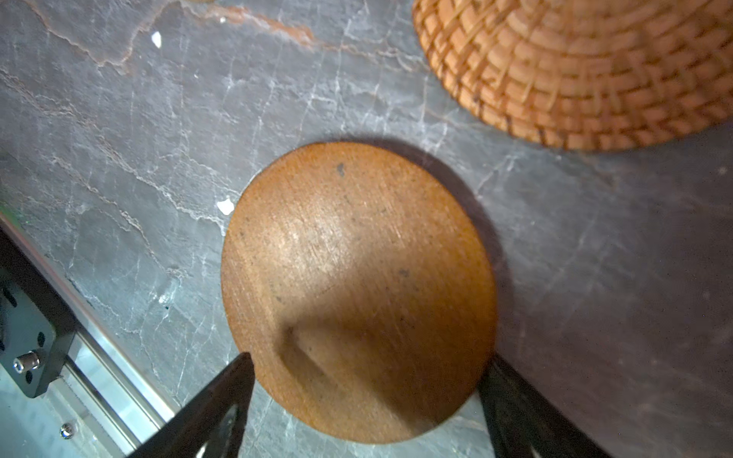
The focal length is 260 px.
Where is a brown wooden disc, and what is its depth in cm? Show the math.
Location: (357, 258)
Edges: (272, 163), (444, 421)
Apparent size = √((444 - 272)² + (421 - 163)²) = 310 px
Physical size ≈ 10.7 cm
Depth = focal length × physical size / apparent size = 260 × 10.7 / 310 = 9.0 cm
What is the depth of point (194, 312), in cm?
13.4
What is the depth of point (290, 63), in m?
0.103
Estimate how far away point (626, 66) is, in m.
0.070
